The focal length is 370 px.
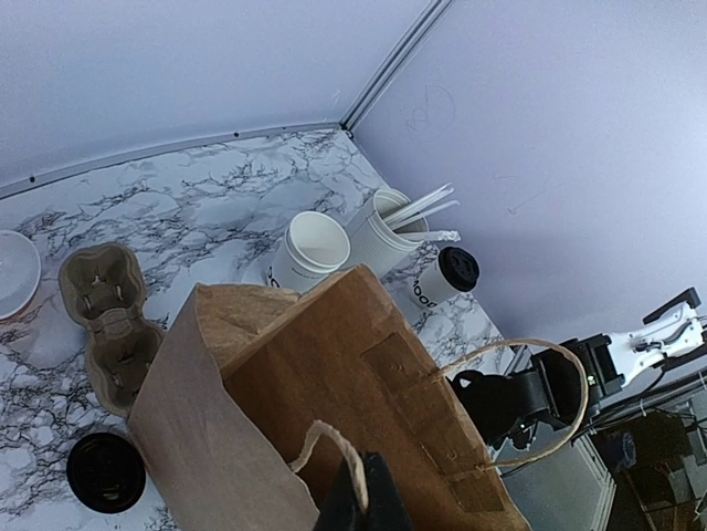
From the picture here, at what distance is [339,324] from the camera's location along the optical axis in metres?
0.250

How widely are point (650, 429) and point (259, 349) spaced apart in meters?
3.157

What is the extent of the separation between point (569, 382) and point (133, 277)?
50.3 centimetres

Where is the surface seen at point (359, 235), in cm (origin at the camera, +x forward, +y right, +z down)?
(56.8, -0.1, -5.7)

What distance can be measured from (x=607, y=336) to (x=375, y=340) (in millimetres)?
270

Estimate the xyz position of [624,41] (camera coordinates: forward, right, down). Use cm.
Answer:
(49.3, 50.5, -44.1)

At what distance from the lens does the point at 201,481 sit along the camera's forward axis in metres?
0.218

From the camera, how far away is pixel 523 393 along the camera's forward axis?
0.981 ft

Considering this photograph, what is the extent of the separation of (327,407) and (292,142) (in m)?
0.646

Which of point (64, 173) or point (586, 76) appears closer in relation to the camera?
point (64, 173)

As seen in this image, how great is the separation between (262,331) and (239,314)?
0.021m

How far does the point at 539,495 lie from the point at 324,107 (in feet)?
3.295

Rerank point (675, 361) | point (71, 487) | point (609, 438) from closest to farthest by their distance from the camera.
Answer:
point (71, 487) → point (675, 361) → point (609, 438)

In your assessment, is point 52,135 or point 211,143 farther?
point 211,143

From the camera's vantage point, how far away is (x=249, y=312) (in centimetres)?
22.9

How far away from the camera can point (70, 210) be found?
0.425 metres

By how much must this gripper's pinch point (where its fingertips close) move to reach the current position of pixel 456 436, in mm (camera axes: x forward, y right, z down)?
(135, 64, 56)

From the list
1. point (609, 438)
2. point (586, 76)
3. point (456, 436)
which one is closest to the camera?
point (456, 436)

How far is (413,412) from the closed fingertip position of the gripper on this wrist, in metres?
0.160

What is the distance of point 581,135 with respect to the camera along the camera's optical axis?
0.622 meters

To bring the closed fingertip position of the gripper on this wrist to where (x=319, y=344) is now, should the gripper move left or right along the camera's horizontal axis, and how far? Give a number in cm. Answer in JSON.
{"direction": "left", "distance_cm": 2.9}

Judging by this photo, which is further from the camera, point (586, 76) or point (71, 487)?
point (586, 76)

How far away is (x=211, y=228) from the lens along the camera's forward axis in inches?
21.70

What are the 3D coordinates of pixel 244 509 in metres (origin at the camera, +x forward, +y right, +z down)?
(0.178, -0.066, 0.136)

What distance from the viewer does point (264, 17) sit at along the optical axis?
49.0 centimetres

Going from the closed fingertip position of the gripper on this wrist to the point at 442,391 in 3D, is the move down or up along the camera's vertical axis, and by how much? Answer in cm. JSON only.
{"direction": "down", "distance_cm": 2.4}

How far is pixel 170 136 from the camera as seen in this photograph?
0.591m
